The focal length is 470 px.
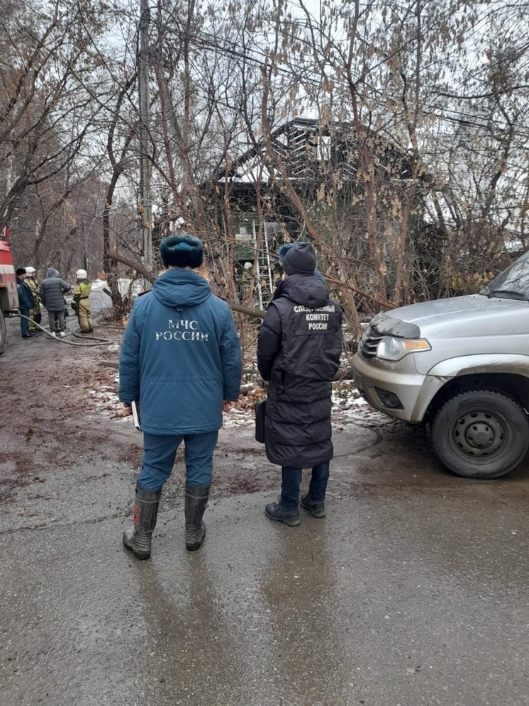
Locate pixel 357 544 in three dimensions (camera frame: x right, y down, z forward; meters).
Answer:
(0.62, 1.28, 3.17)

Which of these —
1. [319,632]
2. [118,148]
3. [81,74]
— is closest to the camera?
[319,632]

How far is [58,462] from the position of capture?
4641 millimetres

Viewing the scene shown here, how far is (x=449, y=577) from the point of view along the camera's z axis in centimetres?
282

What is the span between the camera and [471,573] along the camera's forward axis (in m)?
2.85

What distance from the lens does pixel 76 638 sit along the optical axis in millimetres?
2363

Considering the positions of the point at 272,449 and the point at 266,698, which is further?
the point at 272,449

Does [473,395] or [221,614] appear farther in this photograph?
[473,395]

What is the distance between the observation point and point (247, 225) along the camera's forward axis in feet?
29.3

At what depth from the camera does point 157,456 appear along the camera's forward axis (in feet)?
9.70

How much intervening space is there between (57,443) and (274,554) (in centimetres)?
314

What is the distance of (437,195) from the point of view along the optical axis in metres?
7.82

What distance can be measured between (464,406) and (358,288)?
349 centimetres

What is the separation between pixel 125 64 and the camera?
959 centimetres

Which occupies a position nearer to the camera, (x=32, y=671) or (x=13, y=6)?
(x=32, y=671)

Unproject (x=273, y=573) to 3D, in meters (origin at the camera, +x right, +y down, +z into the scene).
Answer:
(0.05, 1.34, 2.89)

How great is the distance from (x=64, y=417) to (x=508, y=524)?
513cm

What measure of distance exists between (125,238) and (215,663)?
9783 mm

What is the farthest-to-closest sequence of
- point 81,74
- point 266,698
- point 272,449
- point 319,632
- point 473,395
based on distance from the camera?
point 81,74
point 473,395
point 272,449
point 319,632
point 266,698

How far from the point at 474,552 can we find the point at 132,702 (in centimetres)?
220

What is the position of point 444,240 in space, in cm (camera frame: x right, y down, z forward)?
(304, -190, 803)

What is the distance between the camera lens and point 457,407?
3979mm

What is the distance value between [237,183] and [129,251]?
11.6ft
